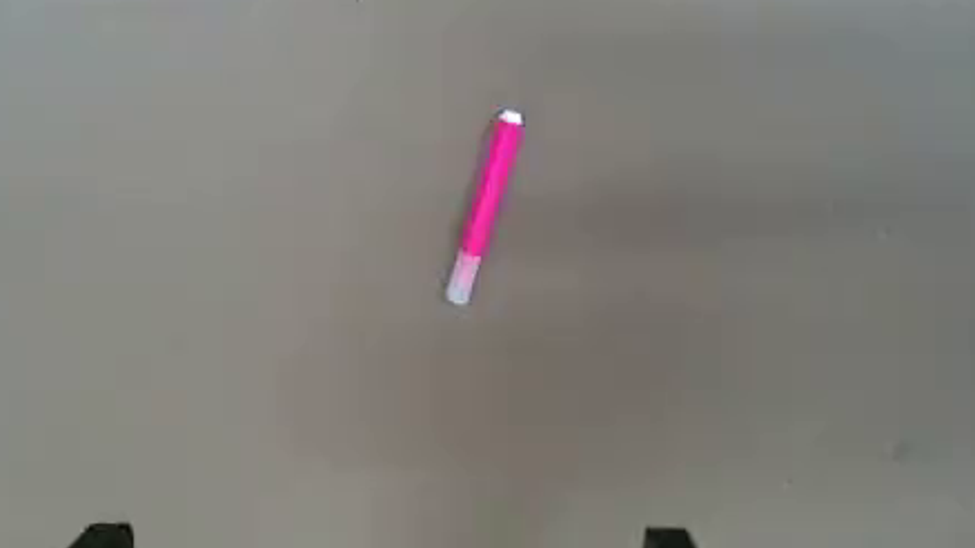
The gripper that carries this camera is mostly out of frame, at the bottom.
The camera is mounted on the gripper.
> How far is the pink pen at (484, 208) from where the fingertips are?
From the fingertips, the distance to the pink pen at (484, 208) comes to 417 millimeters.
